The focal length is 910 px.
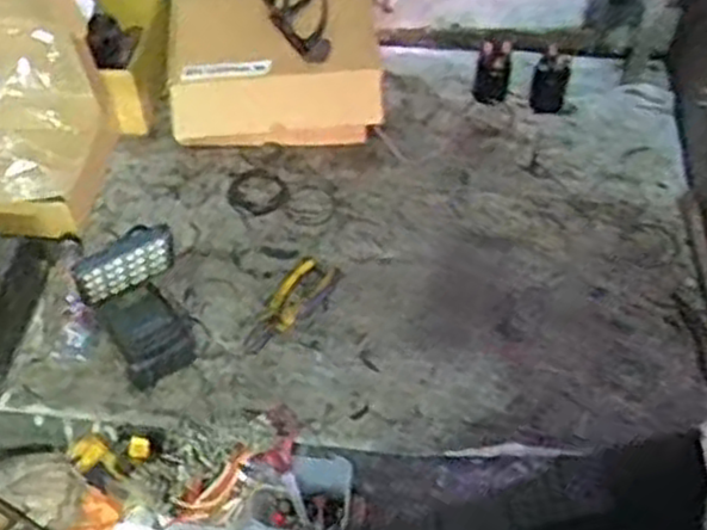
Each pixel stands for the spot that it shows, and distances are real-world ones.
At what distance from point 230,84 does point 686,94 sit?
1.840 feet

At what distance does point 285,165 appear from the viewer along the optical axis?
1255mm

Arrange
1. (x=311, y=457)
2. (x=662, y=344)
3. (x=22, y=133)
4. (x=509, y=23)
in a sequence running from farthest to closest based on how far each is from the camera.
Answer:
(x=509, y=23) > (x=22, y=133) > (x=662, y=344) > (x=311, y=457)

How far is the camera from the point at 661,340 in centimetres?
107.2

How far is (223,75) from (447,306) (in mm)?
399

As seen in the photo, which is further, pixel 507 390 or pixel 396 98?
pixel 396 98

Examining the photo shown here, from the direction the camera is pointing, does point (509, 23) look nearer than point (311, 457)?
No

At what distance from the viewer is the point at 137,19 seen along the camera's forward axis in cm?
135.2

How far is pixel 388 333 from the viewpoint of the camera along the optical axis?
42.55 inches

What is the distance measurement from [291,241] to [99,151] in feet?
1.030

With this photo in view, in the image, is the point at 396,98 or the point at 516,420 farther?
the point at 396,98

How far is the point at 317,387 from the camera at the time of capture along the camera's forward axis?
102.8 cm

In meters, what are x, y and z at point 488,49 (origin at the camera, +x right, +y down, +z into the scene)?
(0.181, -0.291, 1.267)

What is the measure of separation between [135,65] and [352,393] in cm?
54.9

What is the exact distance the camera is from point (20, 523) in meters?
0.976

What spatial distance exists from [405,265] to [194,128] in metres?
0.317

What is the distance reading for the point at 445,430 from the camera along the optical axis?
0.993 meters

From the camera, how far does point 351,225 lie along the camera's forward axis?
3.843ft

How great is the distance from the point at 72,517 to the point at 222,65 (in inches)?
22.66

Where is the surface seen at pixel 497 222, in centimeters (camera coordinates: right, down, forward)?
(18.1, -5.3, 116.9)

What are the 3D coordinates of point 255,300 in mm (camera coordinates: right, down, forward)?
(-120, 43, 1113)

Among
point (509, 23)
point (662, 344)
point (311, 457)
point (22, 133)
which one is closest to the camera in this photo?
point (311, 457)

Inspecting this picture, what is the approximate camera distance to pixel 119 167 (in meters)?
1.251
